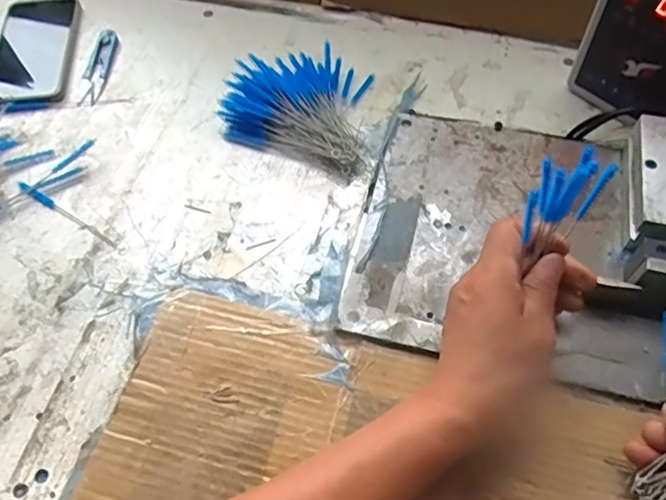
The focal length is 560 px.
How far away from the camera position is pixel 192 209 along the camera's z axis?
48.6 cm

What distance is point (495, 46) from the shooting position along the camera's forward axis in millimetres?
592

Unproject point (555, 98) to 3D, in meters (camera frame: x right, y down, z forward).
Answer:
(0.216, -0.147, 0.546)

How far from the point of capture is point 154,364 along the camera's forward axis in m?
0.405

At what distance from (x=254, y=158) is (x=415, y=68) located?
19.6 centimetres

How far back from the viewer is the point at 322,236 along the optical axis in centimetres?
46.9

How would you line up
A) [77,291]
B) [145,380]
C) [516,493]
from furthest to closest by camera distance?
[77,291], [145,380], [516,493]

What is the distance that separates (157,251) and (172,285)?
0.125ft

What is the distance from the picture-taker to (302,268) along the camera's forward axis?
452mm

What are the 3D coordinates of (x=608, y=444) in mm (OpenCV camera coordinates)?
(178, 126, 364)

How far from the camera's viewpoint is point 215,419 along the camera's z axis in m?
0.385

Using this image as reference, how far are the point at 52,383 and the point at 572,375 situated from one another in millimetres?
366

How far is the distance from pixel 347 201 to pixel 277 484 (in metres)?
0.249

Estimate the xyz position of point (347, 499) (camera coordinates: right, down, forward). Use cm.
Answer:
(0.8, 13.4, 30.2)

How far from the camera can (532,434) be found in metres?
0.365

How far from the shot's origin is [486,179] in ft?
1.577

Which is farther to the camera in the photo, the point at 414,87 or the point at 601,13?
the point at 414,87

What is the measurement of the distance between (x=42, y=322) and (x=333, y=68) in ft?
1.153

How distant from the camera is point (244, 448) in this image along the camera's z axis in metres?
0.374

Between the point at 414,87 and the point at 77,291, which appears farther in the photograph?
the point at 414,87

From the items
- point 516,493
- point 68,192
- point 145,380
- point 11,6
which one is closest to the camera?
point 516,493

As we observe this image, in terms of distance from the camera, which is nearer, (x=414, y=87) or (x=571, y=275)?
(x=571, y=275)

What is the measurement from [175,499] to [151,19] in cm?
51.0
